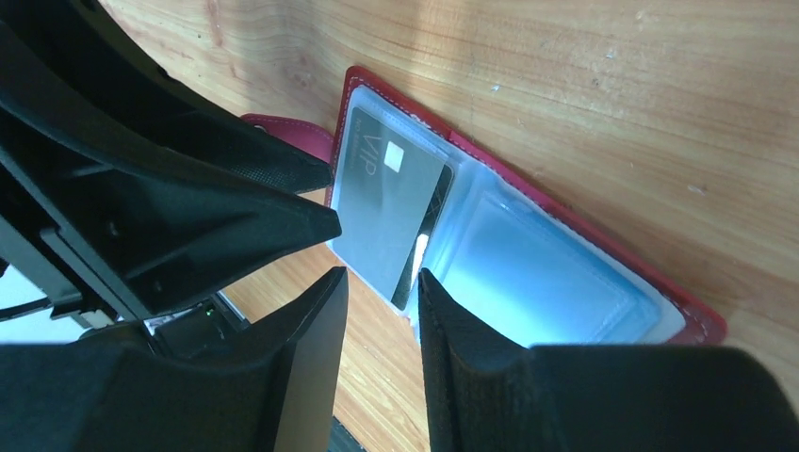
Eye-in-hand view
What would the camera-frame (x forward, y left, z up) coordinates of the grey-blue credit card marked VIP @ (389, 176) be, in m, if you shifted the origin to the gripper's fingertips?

(0.020, -0.003, 0.039)

